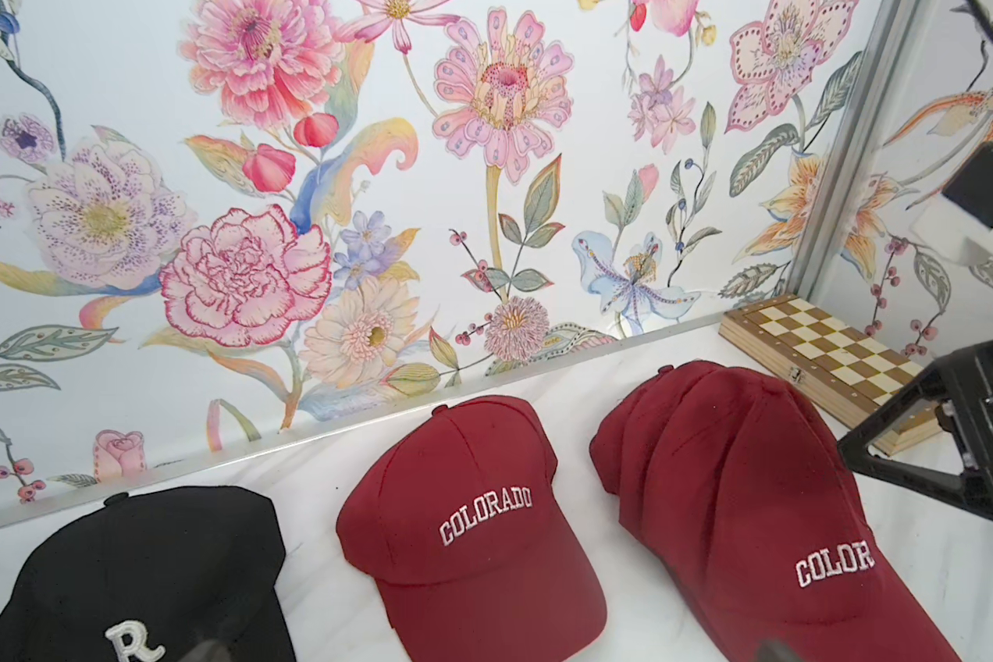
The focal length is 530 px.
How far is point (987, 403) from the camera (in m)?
0.205
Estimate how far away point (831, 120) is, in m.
0.687
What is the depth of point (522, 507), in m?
0.402
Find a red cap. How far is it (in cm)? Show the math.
Location: (455, 528)
Opposite edges: (382, 598), (556, 504)
Apparent size = √((556 - 382)² + (598 - 504)²) = 198 px
True size ≈ 15.1 cm
Depth = focal length · true size / apparent size = 530 · 15.1 / 198 = 40.4 cm
